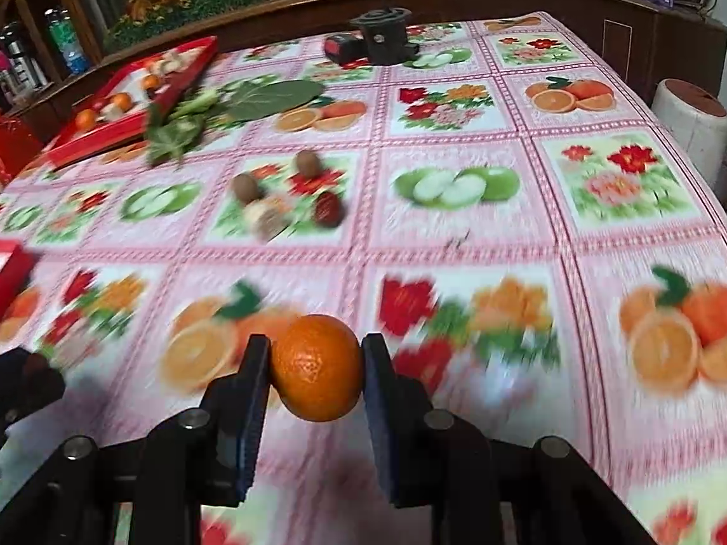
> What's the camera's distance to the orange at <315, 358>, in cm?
The camera is 10.4 centimetres from the orange at <315, 358>.
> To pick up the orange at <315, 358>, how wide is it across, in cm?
Probably around 2.6 centimetres.
